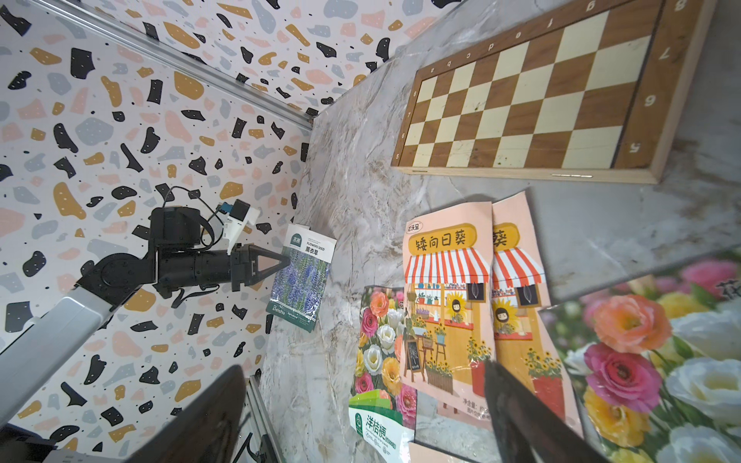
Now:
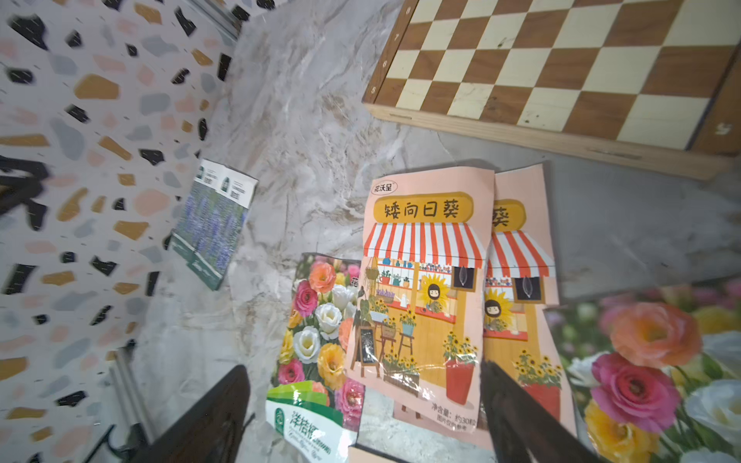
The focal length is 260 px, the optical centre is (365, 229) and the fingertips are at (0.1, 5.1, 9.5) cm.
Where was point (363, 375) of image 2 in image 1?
[413, 380]
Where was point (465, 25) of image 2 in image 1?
[452, 97]
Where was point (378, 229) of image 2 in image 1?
[413, 261]
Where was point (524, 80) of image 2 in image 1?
[494, 132]
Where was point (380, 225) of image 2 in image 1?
[414, 257]
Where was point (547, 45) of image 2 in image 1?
[508, 103]
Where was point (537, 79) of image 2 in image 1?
[503, 130]
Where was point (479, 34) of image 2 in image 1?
[462, 103]
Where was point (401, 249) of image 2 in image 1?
[430, 274]
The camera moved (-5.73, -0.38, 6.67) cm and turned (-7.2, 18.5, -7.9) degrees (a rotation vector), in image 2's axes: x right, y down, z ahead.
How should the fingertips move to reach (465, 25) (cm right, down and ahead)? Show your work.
Same point in image 1: (452, 97)
Lens distortion: small
Corrected for the turn = (452, 97) rotated by (7.2, -18.5, 7.9) degrees = (387, 71)
Shift in x = 387 - 465 = -78 px
Pixels from centre = 387 - 365 = 22 px
Depth = (focal length * move right - pixels from centre * move ahead) / shift = (260 * (-5.73) - 22 * 6.67) / (-78) = (-1489.8 - 146.74) / (-78) = -1636.54 / (-78) = 21.0 cm
Right of the camera ~ 8.1 cm
Down from the camera ~ -15.5 cm
From the fingertips = (right, down, depth) - fingertips = (8.1, -15.5, 21.0) - (0.1, 5.1, 9.5) = (8.0, -20.6, 11.5) cm
Between the fingers? no
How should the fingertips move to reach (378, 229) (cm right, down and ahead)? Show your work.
Same point in image 1: (413, 261)
Lens distortion: small
Corrected for the turn = (413, 261) rotated by (7.2, -18.5, 7.9) degrees = (326, 228)
Shift in x = 326 - 378 = -52 px
Pixels from centre = 326 - 365 = -39 px
Depth = (focal length * move right - pixels from centre * move ahead) / shift = (260 * (-5.73) - (-39) * 6.67) / (-52) = (-1489.8 - (-260.13)) / (-52) = -1229.67 / (-52) = 23.6 cm
Right of the camera = (x - centre x) * depth / focal length = (378 - 365) * 23.6 / 260 = 1.2 cm
Down from the camera = (y - centre y) * depth / focal length = (229 - 229) * 23.6 / 260 = 0.0 cm
From the fingertips = (right, down, depth) - fingertips = (1.2, 0.0, 23.6) - (0.1, 5.1, 9.5) = (1.1, -5.1, 14.1) cm
Between the fingers? no
